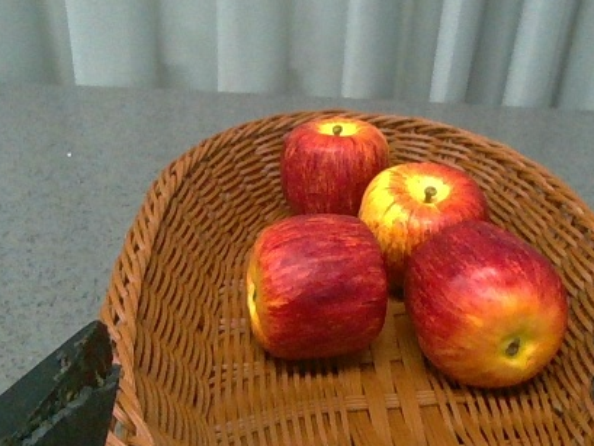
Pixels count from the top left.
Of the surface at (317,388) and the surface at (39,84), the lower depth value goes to the surface at (317,388).
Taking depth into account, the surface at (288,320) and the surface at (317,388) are 4.1 centimeters apart.
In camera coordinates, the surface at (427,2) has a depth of 62.4 centimeters.
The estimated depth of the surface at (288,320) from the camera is 25.5 centimeters.
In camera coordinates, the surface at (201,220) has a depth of 34.6 centimeters.
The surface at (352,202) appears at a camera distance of 34.5 centimeters.
